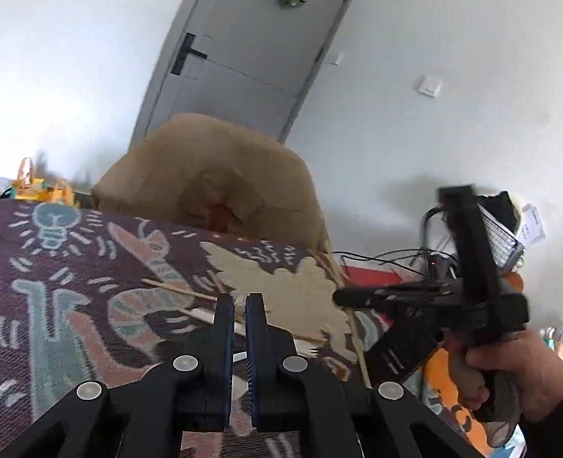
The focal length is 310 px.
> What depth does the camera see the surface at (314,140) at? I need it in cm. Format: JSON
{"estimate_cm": 164.1}
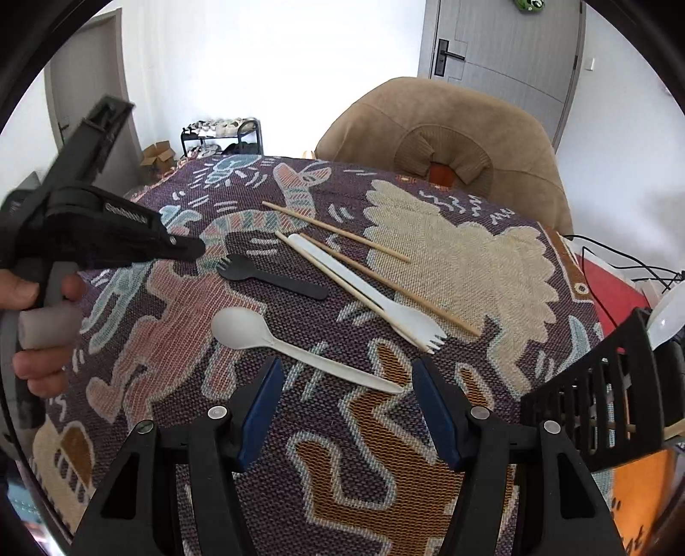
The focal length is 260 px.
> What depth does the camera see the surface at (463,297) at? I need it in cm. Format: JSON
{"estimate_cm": 22.3}
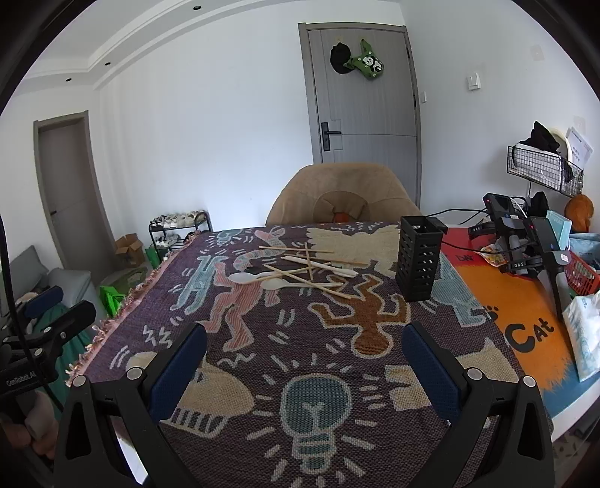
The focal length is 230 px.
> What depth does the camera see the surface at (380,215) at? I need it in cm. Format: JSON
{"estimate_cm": 74.2}
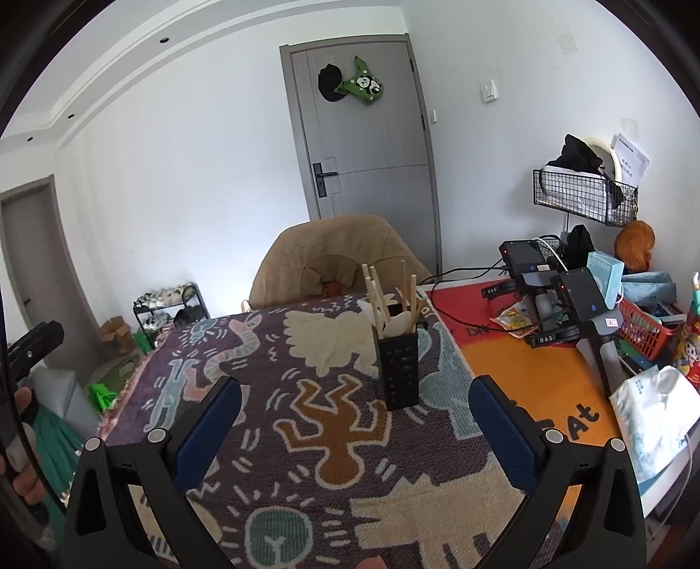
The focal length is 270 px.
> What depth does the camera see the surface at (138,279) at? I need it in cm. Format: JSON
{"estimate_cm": 180.5}
